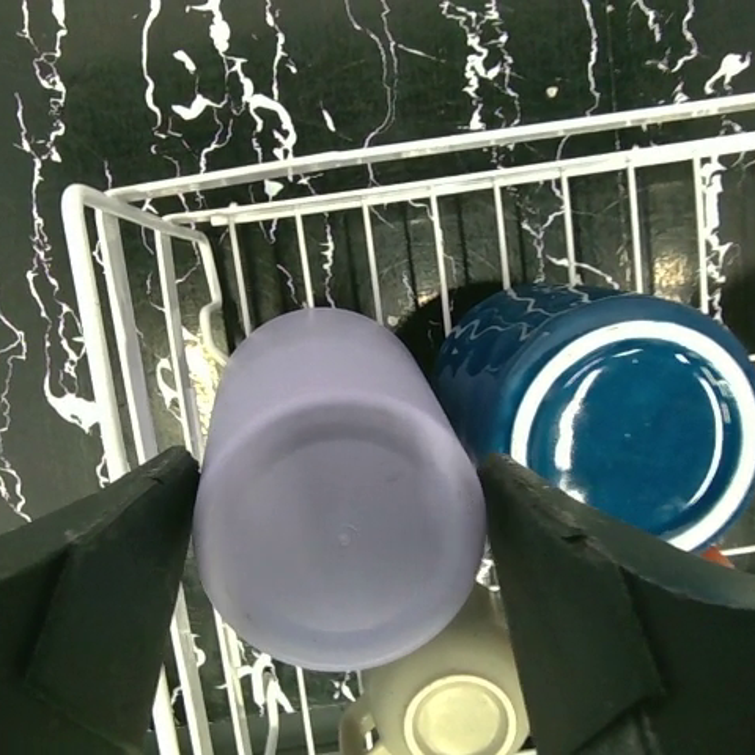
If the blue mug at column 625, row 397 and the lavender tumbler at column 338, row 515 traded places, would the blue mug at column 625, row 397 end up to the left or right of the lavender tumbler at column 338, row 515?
Left
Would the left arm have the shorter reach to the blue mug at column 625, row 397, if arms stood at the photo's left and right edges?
No
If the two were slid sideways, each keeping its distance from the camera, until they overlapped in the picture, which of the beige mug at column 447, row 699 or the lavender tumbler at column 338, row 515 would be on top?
The lavender tumbler
